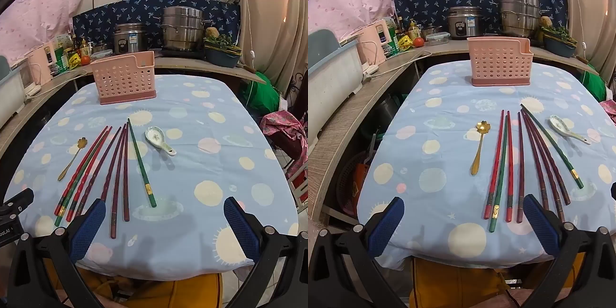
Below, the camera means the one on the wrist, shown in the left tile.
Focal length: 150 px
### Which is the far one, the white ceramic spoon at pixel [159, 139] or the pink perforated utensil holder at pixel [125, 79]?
The pink perforated utensil holder

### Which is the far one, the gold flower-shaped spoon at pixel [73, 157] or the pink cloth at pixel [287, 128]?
The pink cloth

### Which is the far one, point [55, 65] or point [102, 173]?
Point [55, 65]

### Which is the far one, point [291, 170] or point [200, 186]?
Point [291, 170]

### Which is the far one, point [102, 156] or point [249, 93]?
Point [249, 93]

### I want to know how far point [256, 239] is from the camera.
Roughly 2.1 in

